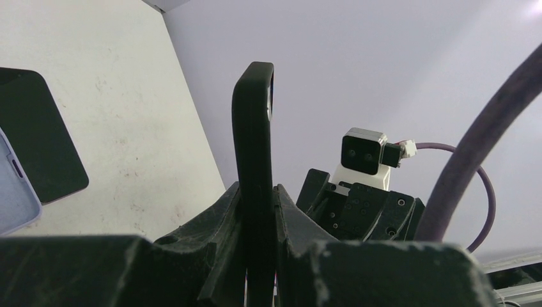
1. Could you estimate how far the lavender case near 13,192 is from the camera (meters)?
0.263 m or so.
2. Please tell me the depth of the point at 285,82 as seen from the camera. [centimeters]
That's 75.9 cm.
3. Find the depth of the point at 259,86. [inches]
The point at 259,86 sits about 3.3 in away.
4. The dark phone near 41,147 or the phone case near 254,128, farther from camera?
The dark phone, by depth.
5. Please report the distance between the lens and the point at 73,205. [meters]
Maybe 0.320 m.
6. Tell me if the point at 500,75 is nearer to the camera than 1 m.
yes
